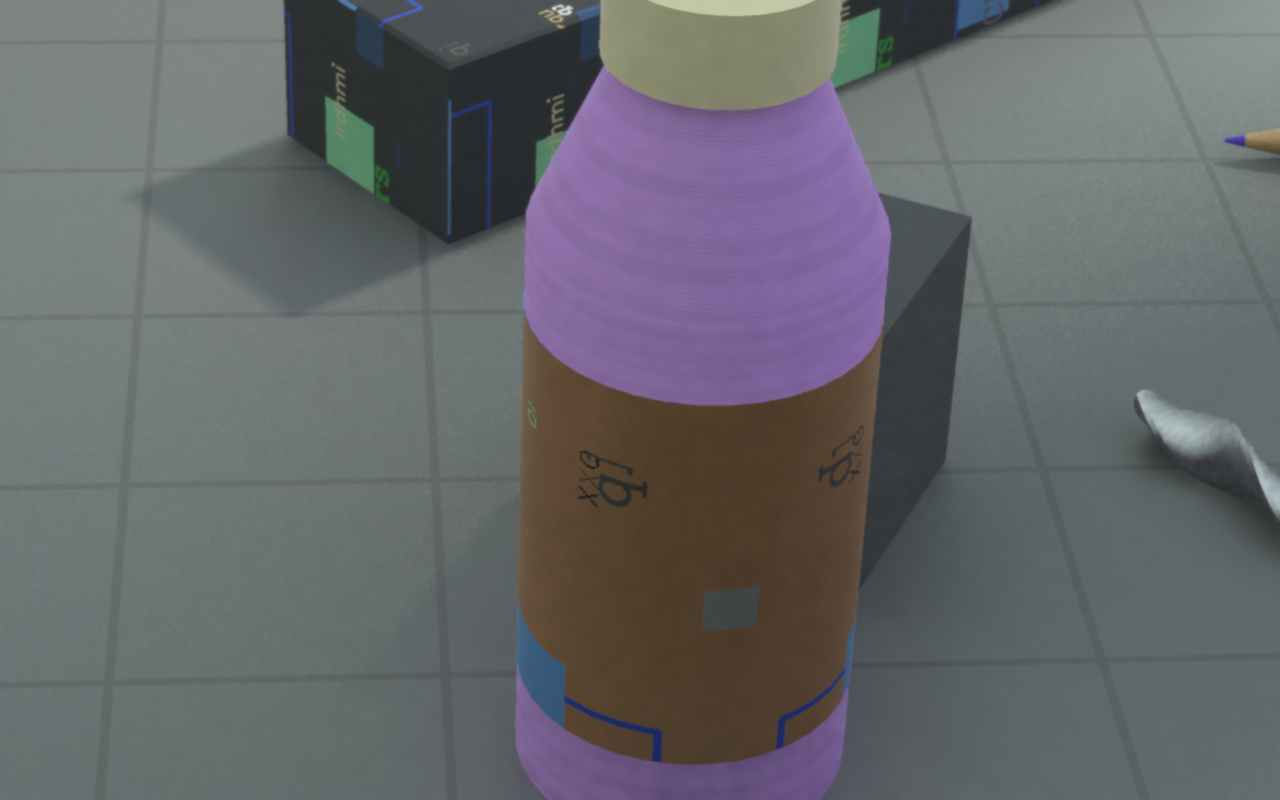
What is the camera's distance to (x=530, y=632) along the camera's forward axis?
1.506ft

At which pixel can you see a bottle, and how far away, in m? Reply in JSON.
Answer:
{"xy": [697, 412], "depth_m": 0.421}

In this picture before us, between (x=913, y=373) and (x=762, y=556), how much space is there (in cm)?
8.0

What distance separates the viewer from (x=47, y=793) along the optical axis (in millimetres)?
467

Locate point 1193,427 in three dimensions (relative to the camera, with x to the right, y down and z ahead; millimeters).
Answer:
(90, 4, 539)

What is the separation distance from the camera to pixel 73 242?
1.928 ft

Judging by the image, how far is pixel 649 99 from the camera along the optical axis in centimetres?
41.1

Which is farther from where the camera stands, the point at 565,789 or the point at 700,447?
the point at 565,789

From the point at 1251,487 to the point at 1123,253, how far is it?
8.0 centimetres

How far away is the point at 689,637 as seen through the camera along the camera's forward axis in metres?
0.442

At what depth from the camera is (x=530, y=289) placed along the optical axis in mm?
431

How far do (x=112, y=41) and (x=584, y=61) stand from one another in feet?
0.361

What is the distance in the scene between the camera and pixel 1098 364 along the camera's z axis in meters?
0.567

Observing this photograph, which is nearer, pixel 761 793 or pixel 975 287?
pixel 761 793

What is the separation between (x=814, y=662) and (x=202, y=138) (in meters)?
0.214

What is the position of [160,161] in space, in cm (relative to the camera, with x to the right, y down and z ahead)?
(-8.9, -4.4, 61.2)

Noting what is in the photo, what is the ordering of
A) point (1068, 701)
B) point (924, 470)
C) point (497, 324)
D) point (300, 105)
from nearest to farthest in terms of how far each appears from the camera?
point (1068, 701), point (924, 470), point (497, 324), point (300, 105)

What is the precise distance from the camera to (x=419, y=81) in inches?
22.78
